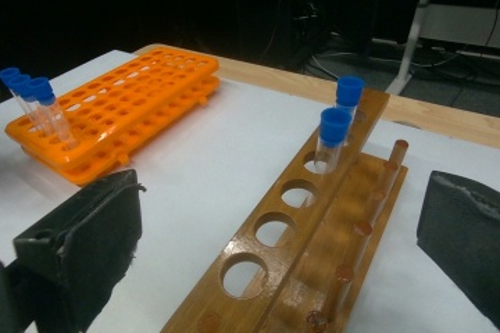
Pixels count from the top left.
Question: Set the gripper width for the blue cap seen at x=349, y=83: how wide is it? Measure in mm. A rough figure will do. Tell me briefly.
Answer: Probably around 15 millimeters.

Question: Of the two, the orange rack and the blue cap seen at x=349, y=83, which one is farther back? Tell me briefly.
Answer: The orange rack.

